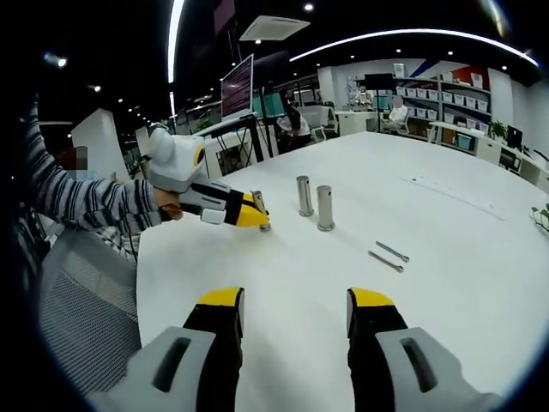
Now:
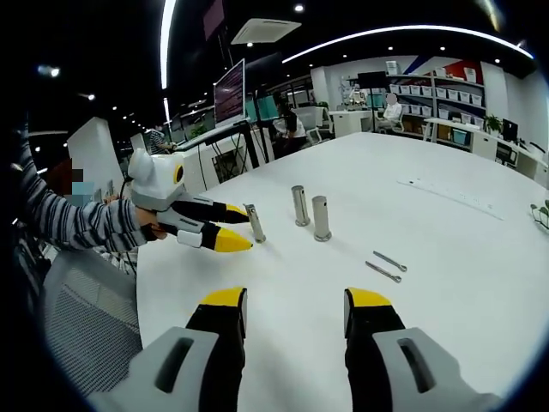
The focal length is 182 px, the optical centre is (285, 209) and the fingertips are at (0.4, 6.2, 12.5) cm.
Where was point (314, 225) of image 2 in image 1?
[318, 215]
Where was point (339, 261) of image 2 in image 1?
[341, 251]
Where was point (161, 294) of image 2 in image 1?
[162, 285]
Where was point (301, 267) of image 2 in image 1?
[304, 255]
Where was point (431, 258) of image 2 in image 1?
[433, 252]
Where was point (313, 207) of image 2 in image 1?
[318, 197]
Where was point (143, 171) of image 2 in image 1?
[163, 152]
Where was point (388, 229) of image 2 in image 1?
[390, 222]
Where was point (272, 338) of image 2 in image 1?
[271, 332]
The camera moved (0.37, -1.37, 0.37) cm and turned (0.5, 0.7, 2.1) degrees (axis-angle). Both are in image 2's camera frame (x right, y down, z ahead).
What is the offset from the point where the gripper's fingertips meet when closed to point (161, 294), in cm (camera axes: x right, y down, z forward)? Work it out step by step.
In image 1: (162, 285)
Lens distortion: too large to triangulate
Depth by eye ≈ 20.6 cm
Right of the camera ≈ -18.9 cm
Down from the camera ≈ 12.9 cm
From the fingertips = (right, down, depth) - fingertips = (-18.9, 12.9, 20.6) - (0.4, 6.2, 12.5) = (-19.3, 6.7, 8.1) cm
Between the fingers? no
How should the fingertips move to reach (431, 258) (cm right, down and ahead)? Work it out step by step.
In image 1: (433, 252)
Lens distortion: too large to triangulate
Depth by eye ≈ 17.7 cm
Right of the camera ≈ 19.4 cm
Down from the camera ≈ 6.5 cm
From the fingertips = (right, down, depth) - fingertips = (19.4, 6.5, 17.7) - (0.4, 6.2, 12.5) = (19.0, 0.3, 5.2) cm
Between the fingers? no
